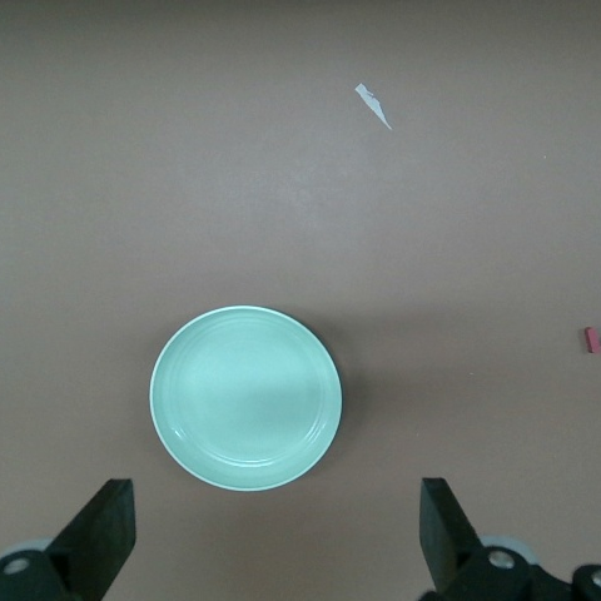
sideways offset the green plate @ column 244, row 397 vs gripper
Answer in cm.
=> 5.9cm to the left
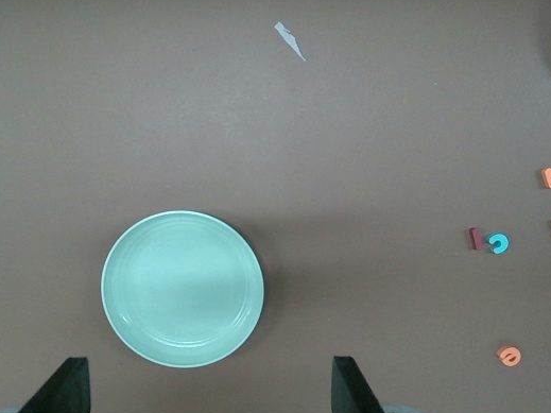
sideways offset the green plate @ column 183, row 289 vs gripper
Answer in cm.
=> 5.9cm to the left
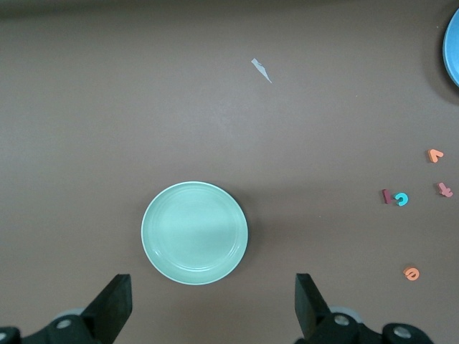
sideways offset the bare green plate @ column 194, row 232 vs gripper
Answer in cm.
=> 6.1cm to the left
